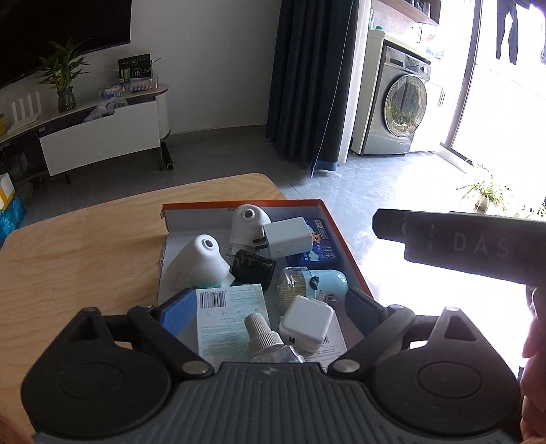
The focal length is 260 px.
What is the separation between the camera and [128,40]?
900mm

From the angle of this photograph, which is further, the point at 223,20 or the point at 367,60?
the point at 367,60

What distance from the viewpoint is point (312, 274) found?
0.832 ft

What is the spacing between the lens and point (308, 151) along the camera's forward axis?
1.27 m

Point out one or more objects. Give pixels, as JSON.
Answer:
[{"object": "clear bottle", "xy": [270, 345]}]

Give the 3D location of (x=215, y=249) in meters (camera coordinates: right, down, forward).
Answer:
(-0.057, 0.016, 0.258)

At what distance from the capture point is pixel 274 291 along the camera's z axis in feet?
0.90

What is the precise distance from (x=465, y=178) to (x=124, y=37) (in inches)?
102.71

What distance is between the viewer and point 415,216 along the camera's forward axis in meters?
0.08

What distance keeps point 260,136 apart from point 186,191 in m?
1.34

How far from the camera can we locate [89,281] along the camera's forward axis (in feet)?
0.87

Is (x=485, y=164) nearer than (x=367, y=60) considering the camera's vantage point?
No

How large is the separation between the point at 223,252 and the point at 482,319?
3.464 ft

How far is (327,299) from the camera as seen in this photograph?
0.25m

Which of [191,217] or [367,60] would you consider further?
[367,60]

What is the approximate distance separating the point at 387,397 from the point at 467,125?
2734mm

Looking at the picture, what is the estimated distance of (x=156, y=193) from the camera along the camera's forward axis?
1.381ft

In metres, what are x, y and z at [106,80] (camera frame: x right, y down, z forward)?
(-0.914, -0.852, 1.003)
